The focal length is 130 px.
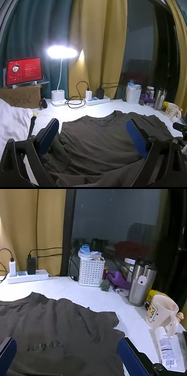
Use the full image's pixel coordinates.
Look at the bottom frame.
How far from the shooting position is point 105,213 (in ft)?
2.277

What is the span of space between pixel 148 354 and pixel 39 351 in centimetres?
25.9

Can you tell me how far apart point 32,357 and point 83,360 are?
10.5cm

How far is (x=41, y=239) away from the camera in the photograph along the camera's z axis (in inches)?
20.60

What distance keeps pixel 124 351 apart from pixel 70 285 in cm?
47.3

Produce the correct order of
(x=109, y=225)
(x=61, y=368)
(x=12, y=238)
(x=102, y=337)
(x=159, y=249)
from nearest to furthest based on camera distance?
(x=61, y=368) → (x=102, y=337) → (x=12, y=238) → (x=109, y=225) → (x=159, y=249)

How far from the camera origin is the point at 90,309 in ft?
1.351

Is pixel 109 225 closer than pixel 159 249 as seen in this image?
Yes

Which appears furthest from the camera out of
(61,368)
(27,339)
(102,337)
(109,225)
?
(109,225)

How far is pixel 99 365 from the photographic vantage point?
0.734ft

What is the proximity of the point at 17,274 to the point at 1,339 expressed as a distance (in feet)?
1.167

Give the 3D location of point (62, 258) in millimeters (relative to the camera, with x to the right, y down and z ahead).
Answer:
(-137, -112, 580)

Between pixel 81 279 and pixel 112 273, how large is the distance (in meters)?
0.146

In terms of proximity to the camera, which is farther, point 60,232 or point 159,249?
point 159,249

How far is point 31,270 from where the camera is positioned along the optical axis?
52.6 centimetres

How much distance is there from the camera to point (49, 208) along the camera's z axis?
442mm

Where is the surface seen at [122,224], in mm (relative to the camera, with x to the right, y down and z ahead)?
(200, -379, 802)

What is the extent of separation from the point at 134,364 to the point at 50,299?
373 mm

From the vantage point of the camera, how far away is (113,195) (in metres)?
0.682

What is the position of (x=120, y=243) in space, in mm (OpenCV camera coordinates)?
(180, -255, 832)

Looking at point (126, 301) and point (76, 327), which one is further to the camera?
point (126, 301)

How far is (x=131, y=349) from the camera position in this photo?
88 mm

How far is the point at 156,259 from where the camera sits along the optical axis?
105.0cm
